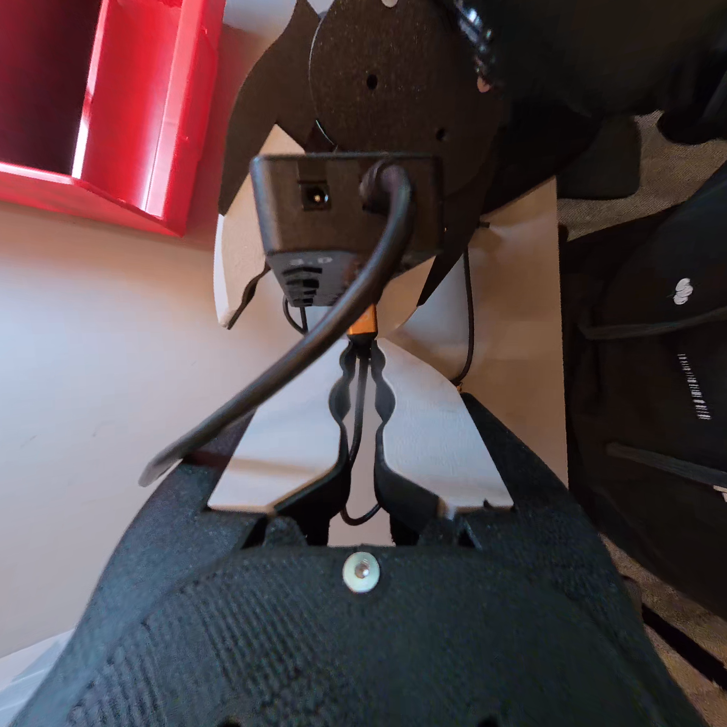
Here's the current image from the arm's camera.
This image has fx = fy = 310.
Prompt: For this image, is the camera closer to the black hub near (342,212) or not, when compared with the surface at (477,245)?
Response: yes

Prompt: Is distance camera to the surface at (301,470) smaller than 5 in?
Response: yes

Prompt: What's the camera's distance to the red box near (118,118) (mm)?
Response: 252 mm

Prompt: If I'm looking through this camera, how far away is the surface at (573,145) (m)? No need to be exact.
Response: 0.27 m

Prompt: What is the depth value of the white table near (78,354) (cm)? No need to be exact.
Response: 26 cm

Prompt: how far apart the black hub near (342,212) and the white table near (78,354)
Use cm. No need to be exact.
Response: 30 cm

